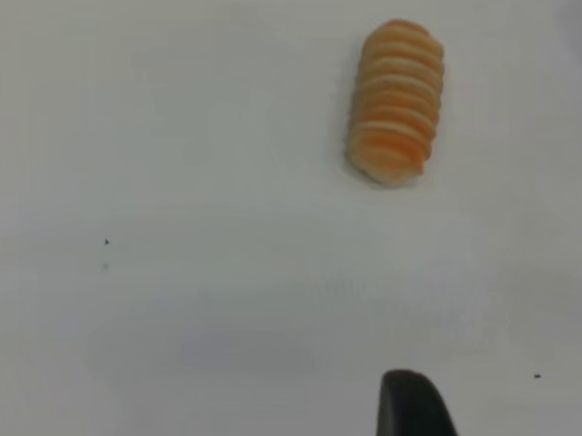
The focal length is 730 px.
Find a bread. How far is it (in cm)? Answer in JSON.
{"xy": [395, 107], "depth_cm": 52.5}
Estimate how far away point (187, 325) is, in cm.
48.2
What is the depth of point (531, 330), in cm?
47.9
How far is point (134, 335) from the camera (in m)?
0.478
